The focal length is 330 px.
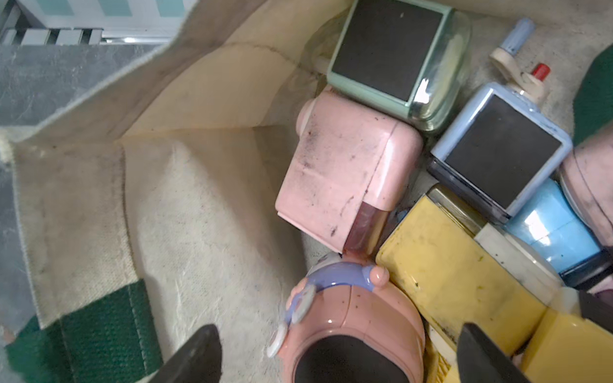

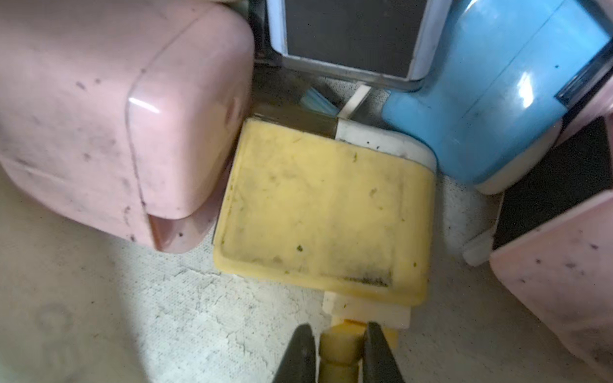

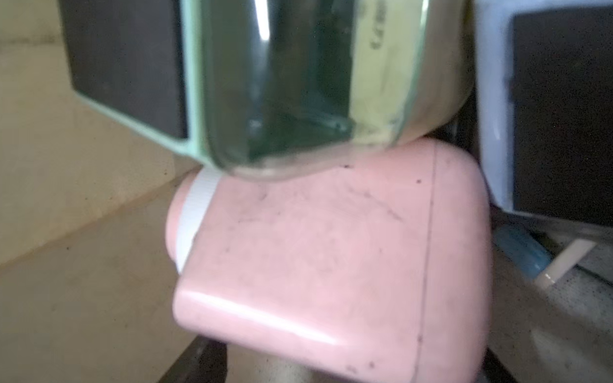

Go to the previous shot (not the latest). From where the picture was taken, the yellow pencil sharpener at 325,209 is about 105 mm away.
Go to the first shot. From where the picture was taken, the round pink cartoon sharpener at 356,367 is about 155 mm away.
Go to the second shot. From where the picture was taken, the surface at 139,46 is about 80 mm away.
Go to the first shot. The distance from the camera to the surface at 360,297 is 162 mm.
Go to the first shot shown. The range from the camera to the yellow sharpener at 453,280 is 171 mm.
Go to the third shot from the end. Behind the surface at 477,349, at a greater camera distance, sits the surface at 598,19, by 62 mm.
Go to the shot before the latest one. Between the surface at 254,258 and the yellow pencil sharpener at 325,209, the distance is 25 mm.
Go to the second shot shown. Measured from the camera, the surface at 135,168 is 90 mm away.
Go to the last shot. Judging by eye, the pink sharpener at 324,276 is 71 mm from the camera.
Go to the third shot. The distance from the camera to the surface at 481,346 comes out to 65 mm.
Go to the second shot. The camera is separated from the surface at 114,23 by 81 mm.
